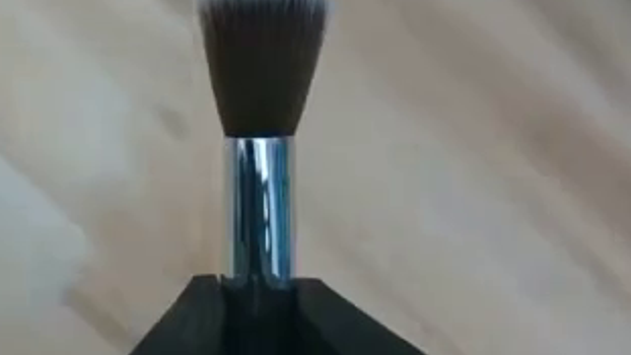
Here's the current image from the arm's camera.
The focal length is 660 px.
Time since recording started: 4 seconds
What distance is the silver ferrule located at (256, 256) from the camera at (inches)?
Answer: About 3.8 inches.
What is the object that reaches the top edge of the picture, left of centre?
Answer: A brush with dark bristles
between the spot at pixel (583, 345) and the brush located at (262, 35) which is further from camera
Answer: The spot at pixel (583, 345) is further away.
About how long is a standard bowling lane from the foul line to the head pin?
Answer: It is about 60 feet, or roughly 18 metres, long.
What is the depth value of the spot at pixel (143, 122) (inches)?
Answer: Depth: 8.2 inches.
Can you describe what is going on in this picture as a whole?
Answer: A brush with dark bristles and a shiny silver metal band is held between the dark jaws of a gripper. Behind it is a pale tan surface with soft, wood-like streaks.
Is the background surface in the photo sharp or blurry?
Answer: Blurry
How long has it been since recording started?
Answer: 4 seconds
